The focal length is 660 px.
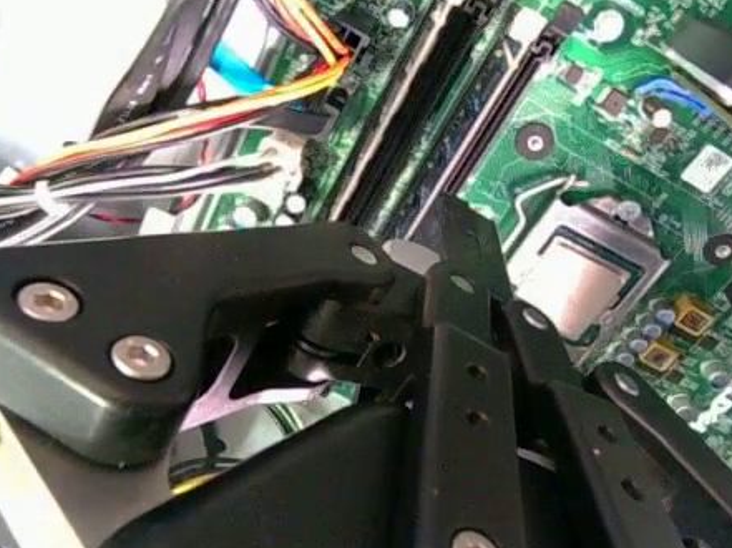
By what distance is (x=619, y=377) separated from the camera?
0.12m

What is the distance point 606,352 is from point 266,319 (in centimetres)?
16.7

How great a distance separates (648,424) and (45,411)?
0.09m

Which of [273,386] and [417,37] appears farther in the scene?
[417,37]

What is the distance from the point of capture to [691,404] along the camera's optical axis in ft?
0.80

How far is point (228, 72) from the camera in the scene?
0.532 ft

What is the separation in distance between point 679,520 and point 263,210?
0.16 metres

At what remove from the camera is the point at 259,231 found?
0.11m

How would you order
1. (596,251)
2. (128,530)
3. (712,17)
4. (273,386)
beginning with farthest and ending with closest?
(596,251) → (712,17) → (273,386) → (128,530)

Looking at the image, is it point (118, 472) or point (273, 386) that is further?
point (273, 386)

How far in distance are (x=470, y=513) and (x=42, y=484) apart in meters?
0.04

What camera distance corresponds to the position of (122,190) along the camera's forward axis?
6.62 inches

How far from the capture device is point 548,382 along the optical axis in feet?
0.34

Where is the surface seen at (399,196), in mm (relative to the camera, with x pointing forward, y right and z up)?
(211, 11, 25)

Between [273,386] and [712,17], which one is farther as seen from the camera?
[712,17]

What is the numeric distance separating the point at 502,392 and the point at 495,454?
15 mm

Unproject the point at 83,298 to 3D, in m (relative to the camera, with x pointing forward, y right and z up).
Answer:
(0.080, -0.033, -0.003)

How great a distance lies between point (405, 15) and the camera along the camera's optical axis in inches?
6.91

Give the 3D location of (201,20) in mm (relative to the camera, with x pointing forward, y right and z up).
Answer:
(149, -36, 56)

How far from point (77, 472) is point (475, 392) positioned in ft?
0.16

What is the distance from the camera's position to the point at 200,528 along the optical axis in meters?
0.06

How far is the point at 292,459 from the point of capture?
75 millimetres

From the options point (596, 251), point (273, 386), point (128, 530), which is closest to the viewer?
point (128, 530)
